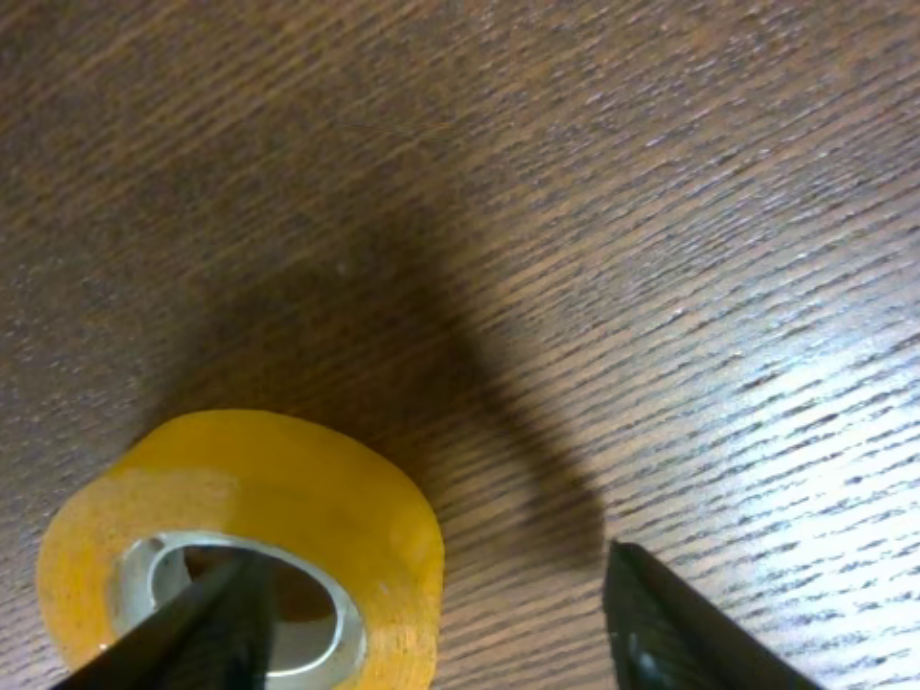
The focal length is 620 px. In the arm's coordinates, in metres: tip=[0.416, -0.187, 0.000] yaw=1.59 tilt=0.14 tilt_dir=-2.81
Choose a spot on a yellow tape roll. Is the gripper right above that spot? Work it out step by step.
Yellow tape roll: at (250, 476)
Going straight down, the gripper lands at: (441, 571)
Gap right in the image ~ -0.026 m
Gap up in the image ~ 0.020 m
Image right, in the arm's axes = (cos(yaw), sin(yaw)) = (cos(1.59), sin(1.59)) = (-0.019, 1.000)
Image up, in the arm's axes = (-sin(yaw), cos(yaw)) = (-1.000, -0.019)
Move = gap right * image right + gap up * image up = -0.026 * (-0.019, 1.000) + 0.020 * (-1.000, -0.019) = (-0.020, -0.026) m
Goal = tip + move = (0.416, -0.187) + (-0.020, -0.026) = (0.396, -0.213) m
Length of the move = sqrt((-0.020)**2 + (-0.026)**2) = 0.033 m
Lined up (within 0.02 m)? 0.033 >= 0.02, so no
